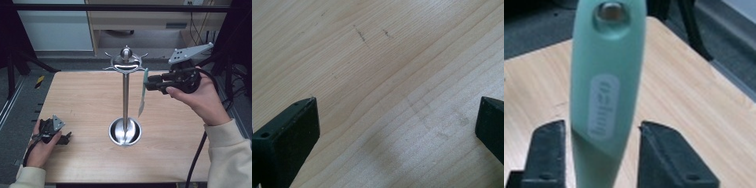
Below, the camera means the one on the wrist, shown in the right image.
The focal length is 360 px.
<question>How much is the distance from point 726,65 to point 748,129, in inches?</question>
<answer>46.8 in</answer>
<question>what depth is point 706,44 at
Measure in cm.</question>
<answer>184.1 cm</answer>
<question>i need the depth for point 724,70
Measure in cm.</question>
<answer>170.8 cm</answer>
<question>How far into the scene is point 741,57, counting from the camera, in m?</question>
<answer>1.787 m</answer>
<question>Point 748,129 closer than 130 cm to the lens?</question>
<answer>yes</answer>
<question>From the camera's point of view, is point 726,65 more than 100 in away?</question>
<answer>no</answer>
